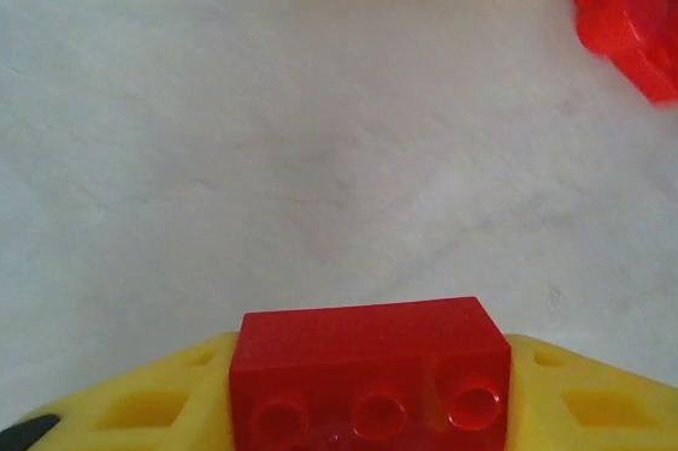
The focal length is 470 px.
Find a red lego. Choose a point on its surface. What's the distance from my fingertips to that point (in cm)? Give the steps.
Where the fingertips would meet: pixel (374, 363), depth ~ 9.3 cm
Red lego: pixel (375, 387), depth ~ 7.5 cm
Ahead = object depth - fingertip depth = 7.5 - 9.3 = -1.8 cm
Right of the fingertips ~ 0.0 cm
Down from the fingertips ~ -0.3 cm
Distance = sqrt(ahead**2 + right**2 + down**2) = sqrt((-1.8)**2 + 0.0**2 + (-0.3)**2) = 1.8 cm
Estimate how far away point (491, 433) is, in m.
0.08
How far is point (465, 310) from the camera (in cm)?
8.8
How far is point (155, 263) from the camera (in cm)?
18.7
